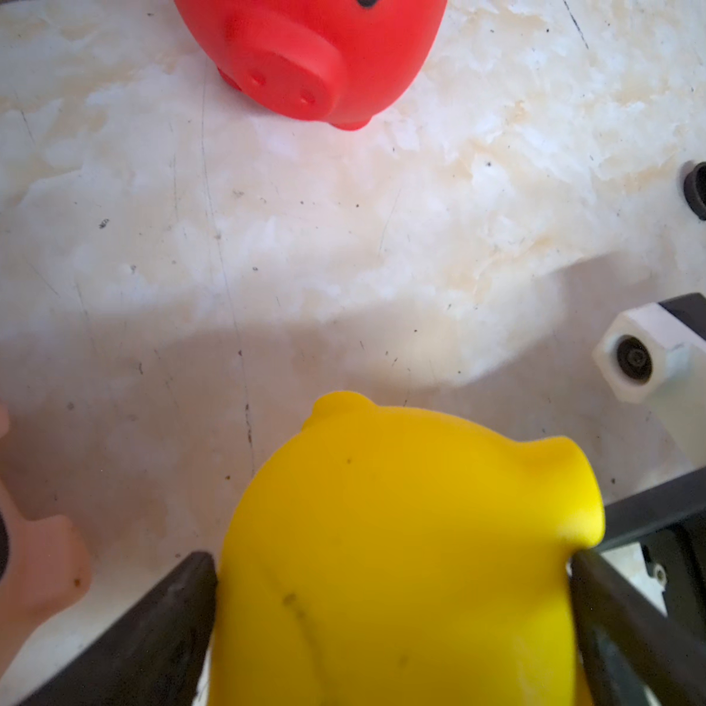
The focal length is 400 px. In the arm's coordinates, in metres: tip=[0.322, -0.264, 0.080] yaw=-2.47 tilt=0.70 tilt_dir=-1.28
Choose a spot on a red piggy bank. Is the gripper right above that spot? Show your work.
Red piggy bank: pixel (327, 60)
Going straight down, the gripper lands at: (334, 509)
Offset right in the image: about -0.017 m
Offset up in the image: about 0.141 m
Image right, in the arm's axes = (cos(yaw), sin(yaw)) = (cos(-2.47), sin(-2.47)) = (-0.783, -0.622)
Image up, in the arm's axes = (-sin(yaw), cos(yaw)) = (0.622, -0.783)
Move = offset right * image right + offset up * image up = -0.017 * (-0.783, -0.622) + 0.141 * (0.622, -0.783) = (0.101, -0.100) m
New position = tip + move = (0.322, -0.264) + (0.101, -0.100) = (0.423, -0.364) m
Length of the move = sqrt(0.101^2 + (-0.100)^2) = 0.142 m
Lined up (within 0.02 m)? 0.142 >= 0.02, so no
